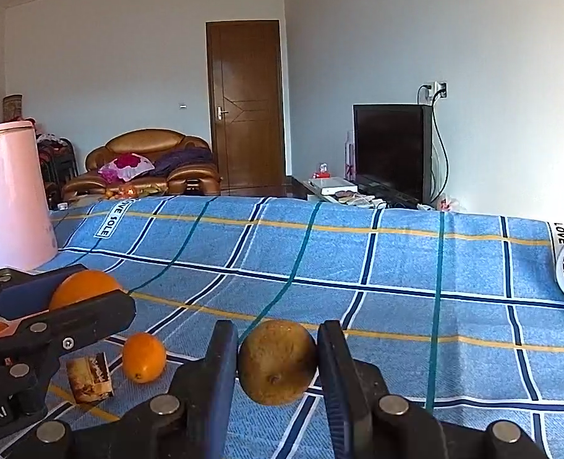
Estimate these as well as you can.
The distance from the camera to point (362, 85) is 2.43 m.
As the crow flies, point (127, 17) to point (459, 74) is 3.90 m.
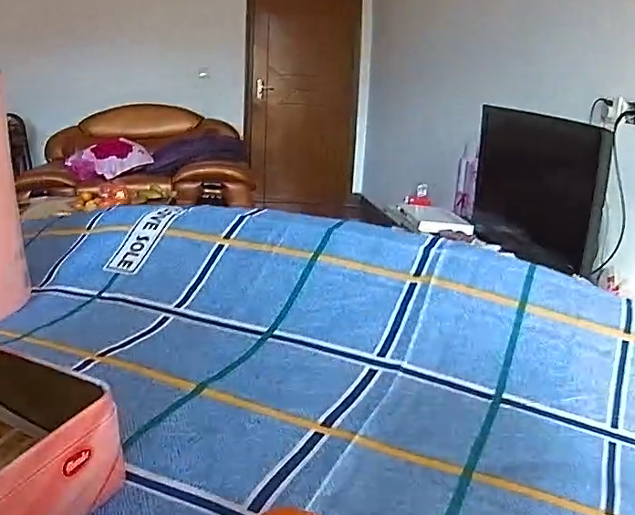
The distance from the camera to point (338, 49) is 4.34 m.
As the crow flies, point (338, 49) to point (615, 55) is 3.07 m.
